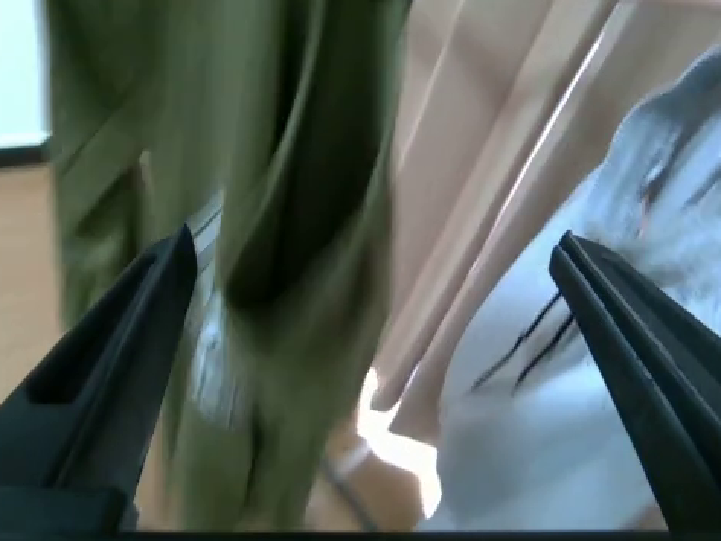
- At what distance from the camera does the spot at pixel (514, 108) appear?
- 71.5 cm
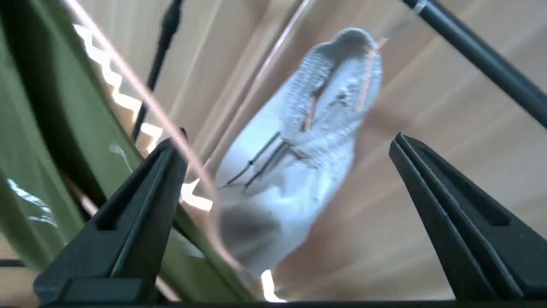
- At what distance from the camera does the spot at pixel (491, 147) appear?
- 50.2 cm
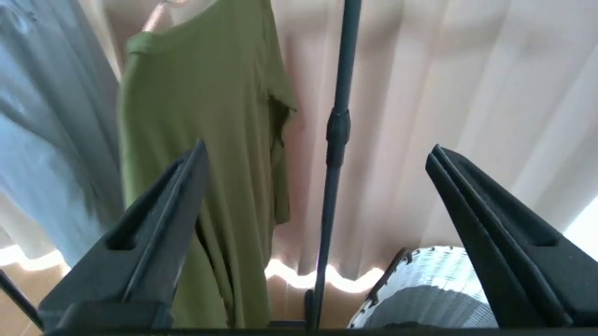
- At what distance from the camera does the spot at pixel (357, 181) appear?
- 84.2 cm
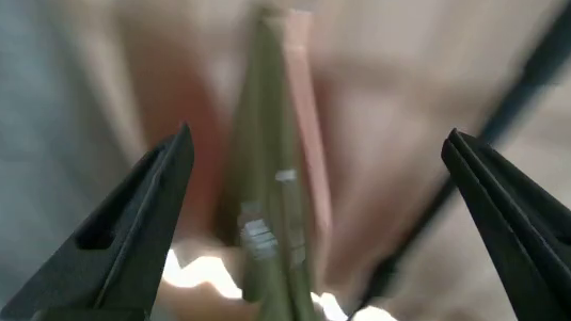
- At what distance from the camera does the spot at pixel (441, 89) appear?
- 46.3 cm
